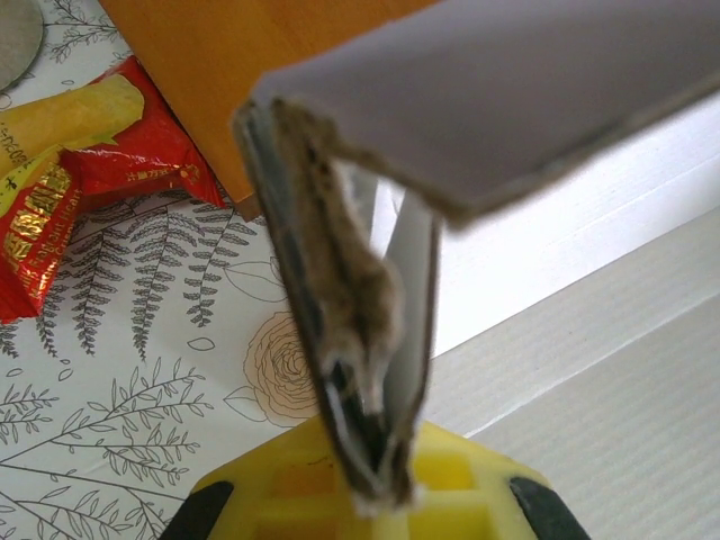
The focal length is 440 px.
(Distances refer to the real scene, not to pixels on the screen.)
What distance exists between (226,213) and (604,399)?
0.15m

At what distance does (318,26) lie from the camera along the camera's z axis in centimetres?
16.9

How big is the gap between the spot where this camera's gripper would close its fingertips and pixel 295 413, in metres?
0.06

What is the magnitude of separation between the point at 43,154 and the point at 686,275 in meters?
0.22

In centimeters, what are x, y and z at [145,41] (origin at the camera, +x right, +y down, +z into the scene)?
(-8.2, -8.6, 16.3)

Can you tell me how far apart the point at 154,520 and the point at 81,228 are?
106 mm

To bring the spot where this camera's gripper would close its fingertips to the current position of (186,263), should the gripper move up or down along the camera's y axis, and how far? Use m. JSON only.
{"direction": "up", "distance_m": 0.037}

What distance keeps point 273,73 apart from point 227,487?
0.462ft

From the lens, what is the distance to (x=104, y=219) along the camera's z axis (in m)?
0.16

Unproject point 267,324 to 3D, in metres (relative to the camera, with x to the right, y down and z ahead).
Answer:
(-0.035, 0.019, 0.157)

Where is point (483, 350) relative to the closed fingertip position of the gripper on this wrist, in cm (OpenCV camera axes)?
(4.1, -0.6, 6.3)

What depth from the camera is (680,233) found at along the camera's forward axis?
0.17 metres

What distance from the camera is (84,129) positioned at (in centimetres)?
13.5

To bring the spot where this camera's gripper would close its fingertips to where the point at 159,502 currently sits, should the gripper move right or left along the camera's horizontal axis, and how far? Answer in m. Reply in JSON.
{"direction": "left", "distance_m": 0.068}

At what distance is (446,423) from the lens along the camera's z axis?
0.490ft

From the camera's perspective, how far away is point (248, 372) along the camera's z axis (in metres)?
0.15

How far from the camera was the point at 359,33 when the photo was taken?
0.553ft

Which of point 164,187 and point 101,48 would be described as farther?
point 101,48

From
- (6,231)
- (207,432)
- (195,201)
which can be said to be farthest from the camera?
(195,201)

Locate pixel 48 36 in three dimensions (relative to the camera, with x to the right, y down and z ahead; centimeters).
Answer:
(-13.2, -9.8, 18.2)

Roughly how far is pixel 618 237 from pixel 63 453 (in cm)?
20.7

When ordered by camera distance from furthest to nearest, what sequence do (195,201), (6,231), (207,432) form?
(195,201) > (207,432) > (6,231)

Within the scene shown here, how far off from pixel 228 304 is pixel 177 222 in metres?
0.04

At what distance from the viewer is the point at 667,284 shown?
16.7 cm

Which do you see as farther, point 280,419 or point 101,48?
point 101,48

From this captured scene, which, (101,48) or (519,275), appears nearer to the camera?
(519,275)

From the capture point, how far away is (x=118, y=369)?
0.15 metres
